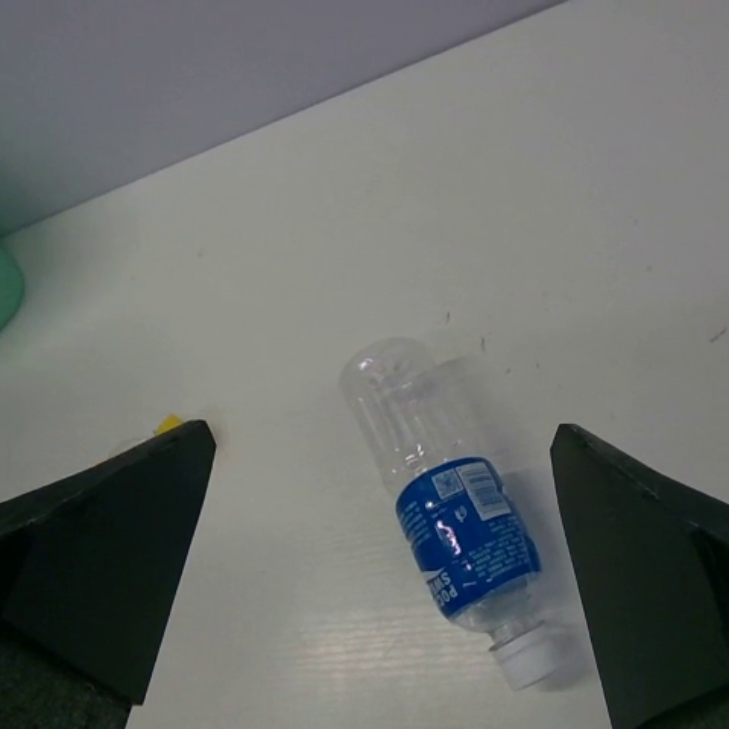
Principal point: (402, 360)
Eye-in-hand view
Operator: Give the coordinates of the bottle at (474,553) relative to where the fingertips meet when the gripper is closed, in mm, camera axes x forward, y left, z up.
Robot: [153, -42, -79]
